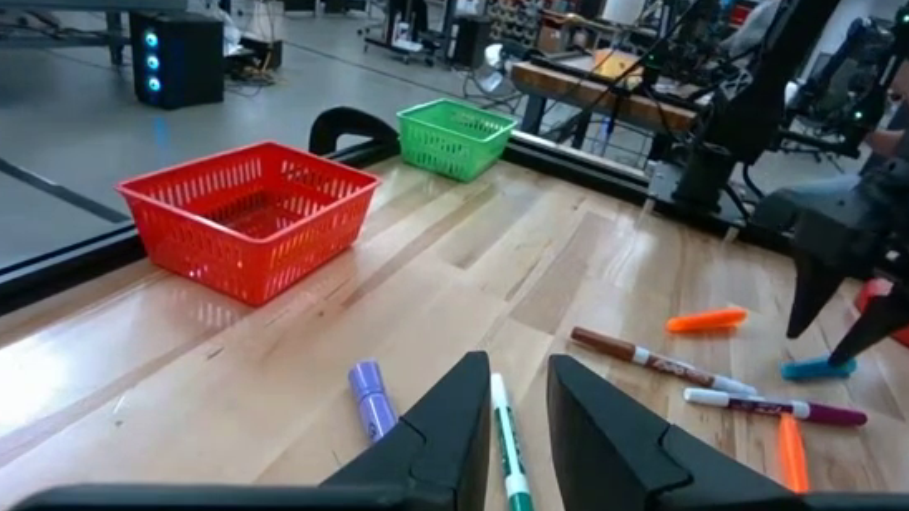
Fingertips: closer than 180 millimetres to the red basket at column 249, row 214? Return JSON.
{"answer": false}
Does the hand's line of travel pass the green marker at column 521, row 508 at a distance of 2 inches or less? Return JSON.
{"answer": false}
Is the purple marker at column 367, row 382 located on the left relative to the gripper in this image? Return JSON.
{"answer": true}
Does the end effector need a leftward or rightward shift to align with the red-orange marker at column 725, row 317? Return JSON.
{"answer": "right"}
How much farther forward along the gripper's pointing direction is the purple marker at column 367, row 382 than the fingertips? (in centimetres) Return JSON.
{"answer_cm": 16.1}
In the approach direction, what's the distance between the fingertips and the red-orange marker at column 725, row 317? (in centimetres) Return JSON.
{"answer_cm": 33.4}
